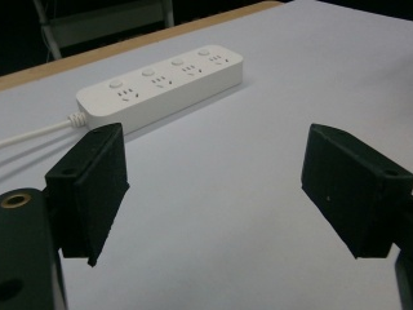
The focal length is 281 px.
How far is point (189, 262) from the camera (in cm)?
19.0
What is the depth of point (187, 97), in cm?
32.3
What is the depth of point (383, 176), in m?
0.07
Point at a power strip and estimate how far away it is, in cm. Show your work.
Position in the image: (163, 83)
Endpoints: (84, 118), (241, 62)
Size in pixels = sqrt((241 - 84)**2 + (118 - 62)**2) = 167 px
Actual size ~ 19.7 cm
Depth = focal length * actual size / size in pixels = 281 * 19.7 / 167 = 33.1 cm
